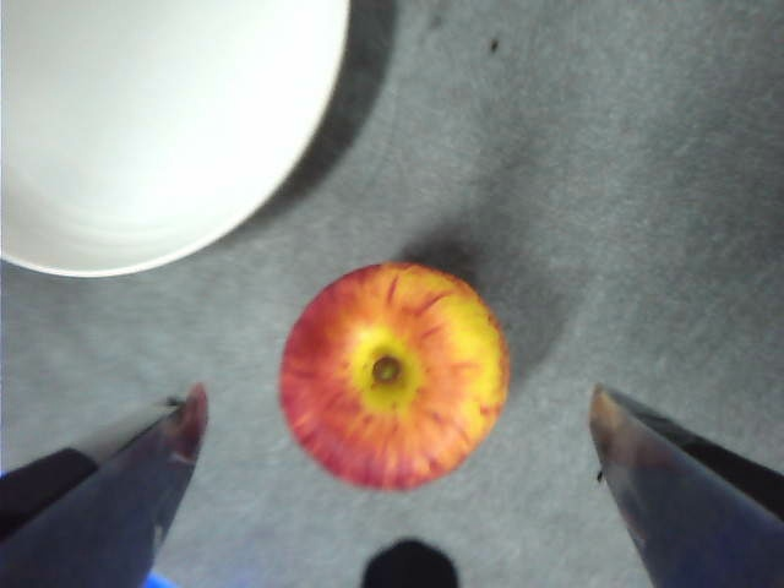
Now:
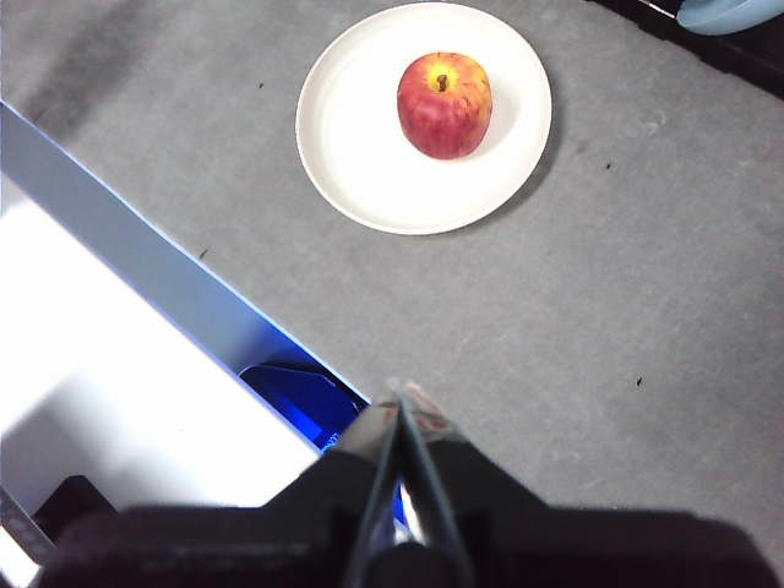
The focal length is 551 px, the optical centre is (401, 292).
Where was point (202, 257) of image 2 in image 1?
out of view
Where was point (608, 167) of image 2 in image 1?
[494, 47]
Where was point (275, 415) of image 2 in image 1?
out of view
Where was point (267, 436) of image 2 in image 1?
out of view
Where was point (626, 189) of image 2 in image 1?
[535, 89]
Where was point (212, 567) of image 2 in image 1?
on the gripper
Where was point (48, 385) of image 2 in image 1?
out of view
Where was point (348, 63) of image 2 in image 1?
out of view
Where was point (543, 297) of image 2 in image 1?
hidden
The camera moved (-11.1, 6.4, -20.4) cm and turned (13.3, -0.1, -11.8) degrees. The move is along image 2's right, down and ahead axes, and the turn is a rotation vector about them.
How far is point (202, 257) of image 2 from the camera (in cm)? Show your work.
Same point in image 1: out of view, so can't triangulate
Depth by eye ~ 45.3 cm
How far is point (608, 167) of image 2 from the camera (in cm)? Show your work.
Same point in image 1: (494, 47)
Lens distortion: small
Without the rotation = (494, 47) rotated by (-13.3, 0.1, 11.8) degrees = (521, 209)
Disparity in x = 521 - 608 = -87 px
Pixels from centre = 521 - 401 = 120 px
Depth = (focal length * move right - pixels from centre * move ahead) / disparity = (551 * (-11.1) - 120 * (-20.4)) / (-87) = (-6116.1 - (-2448)) / (-87) = -3668.1 / (-87) = 42.2 cm
